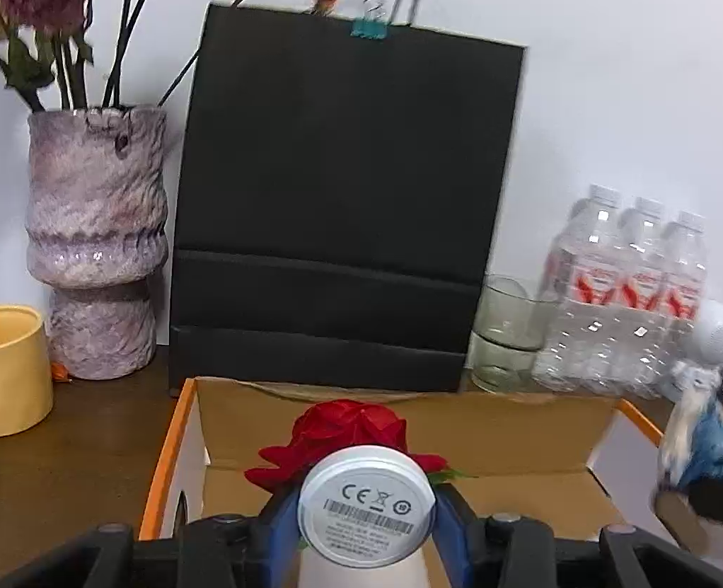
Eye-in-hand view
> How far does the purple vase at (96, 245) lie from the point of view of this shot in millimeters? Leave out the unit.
394
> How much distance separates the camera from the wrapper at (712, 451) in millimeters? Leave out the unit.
172
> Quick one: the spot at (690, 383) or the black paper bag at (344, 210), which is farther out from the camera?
spot at (690, 383)
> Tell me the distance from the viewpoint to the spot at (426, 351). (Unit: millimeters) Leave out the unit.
451
